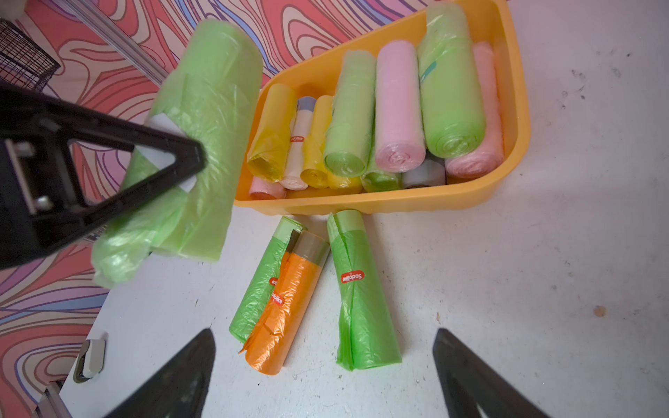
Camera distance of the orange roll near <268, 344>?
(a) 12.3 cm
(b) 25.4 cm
b
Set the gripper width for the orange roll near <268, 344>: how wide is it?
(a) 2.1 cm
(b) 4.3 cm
b
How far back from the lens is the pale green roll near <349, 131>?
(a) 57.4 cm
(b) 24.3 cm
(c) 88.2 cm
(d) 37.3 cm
b
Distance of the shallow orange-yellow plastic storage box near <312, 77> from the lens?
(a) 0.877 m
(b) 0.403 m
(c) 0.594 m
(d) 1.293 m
b
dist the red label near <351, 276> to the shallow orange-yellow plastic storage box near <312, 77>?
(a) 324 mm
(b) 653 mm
a
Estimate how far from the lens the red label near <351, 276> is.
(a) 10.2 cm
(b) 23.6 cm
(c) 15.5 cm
b
